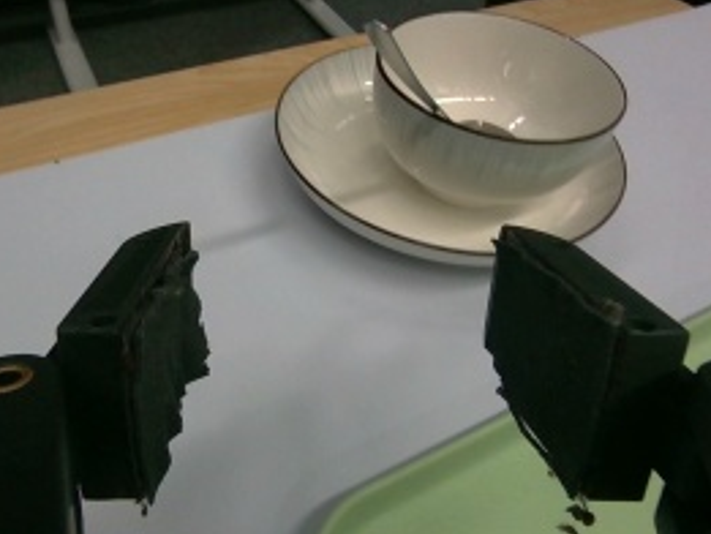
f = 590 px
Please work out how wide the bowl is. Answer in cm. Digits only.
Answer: 10.9
